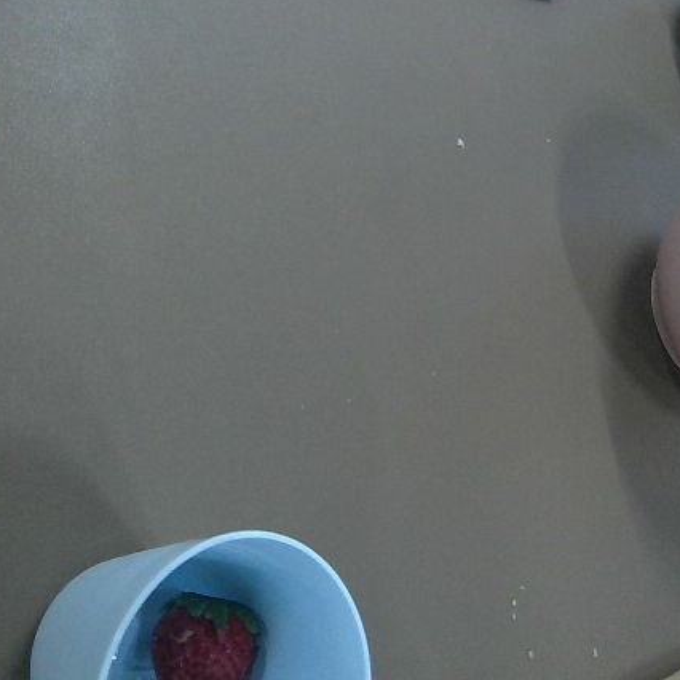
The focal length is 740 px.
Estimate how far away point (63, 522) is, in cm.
24.2
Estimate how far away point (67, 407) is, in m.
0.251
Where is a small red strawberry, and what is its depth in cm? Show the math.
Location: (205, 636)
Opposite edges: (152, 636), (257, 636)
Size in the image = 257 − 152 = 105 px
Real size ≈ 3.3 cm
Distance = focal length × real size ÷ size in the image = 740 × 3.3 ÷ 105 = 23.3 cm
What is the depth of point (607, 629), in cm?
38.3
